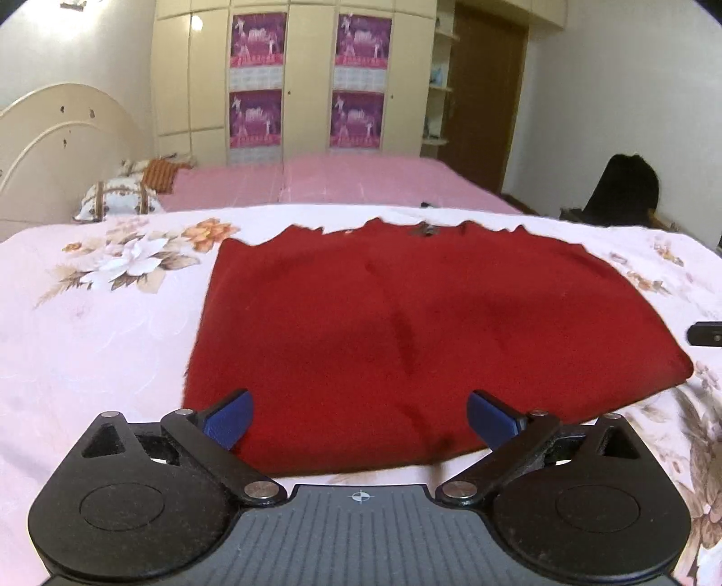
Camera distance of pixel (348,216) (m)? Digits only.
0.42
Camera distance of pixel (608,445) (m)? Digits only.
0.07
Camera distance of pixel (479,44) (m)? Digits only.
2.27
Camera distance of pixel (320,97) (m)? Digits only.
2.07
